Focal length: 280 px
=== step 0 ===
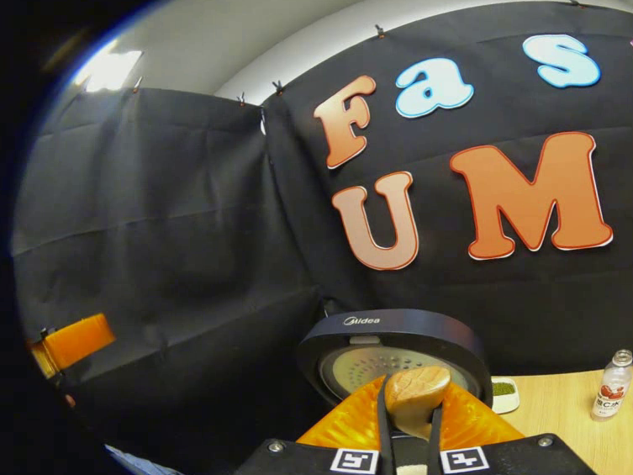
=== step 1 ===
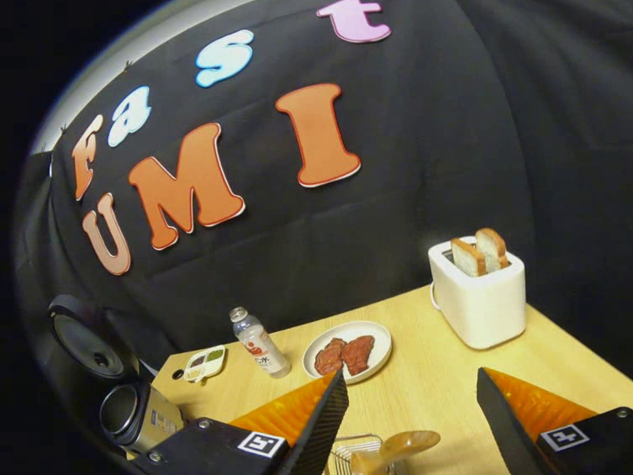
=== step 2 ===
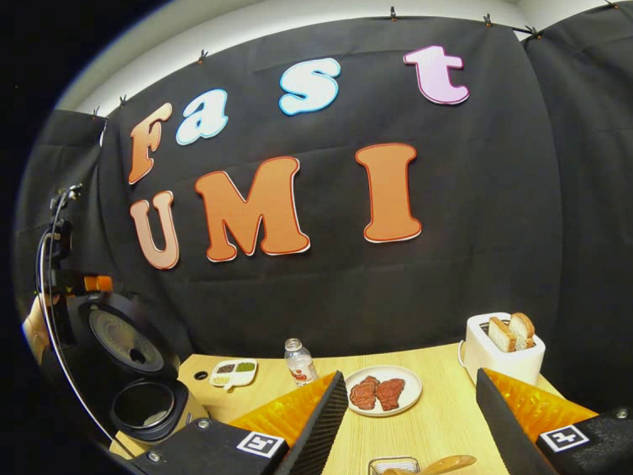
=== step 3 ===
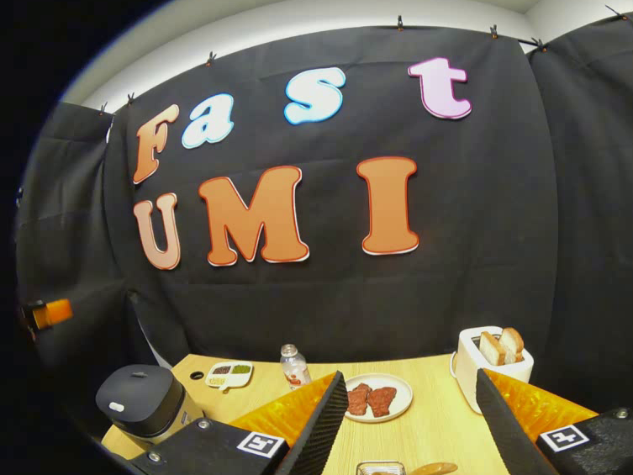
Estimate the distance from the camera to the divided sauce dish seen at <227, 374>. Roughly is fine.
Depth: 748 millimeters.

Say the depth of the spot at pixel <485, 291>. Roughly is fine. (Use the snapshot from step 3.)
704 millimeters from the camera.

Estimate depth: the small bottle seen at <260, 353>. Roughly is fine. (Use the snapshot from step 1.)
Depth: 513 millimeters.

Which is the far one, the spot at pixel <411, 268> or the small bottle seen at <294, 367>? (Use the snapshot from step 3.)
That's the spot at pixel <411, 268>.

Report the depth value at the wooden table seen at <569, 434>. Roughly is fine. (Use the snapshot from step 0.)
It's 184 millimeters away.

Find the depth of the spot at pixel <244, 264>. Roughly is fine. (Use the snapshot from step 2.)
About 833 millimeters.

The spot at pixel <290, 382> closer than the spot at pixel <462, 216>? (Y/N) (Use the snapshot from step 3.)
Y

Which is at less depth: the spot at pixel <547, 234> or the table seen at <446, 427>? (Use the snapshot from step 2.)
The table seen at <446, 427> sits closer.

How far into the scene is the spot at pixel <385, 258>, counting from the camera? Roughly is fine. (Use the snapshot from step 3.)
The camera is 761 millimeters from the spot at pixel <385, 258>.

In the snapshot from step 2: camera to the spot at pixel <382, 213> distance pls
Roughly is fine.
735 millimeters.

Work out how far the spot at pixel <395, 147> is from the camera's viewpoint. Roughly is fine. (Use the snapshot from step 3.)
I'd say 720 millimeters.

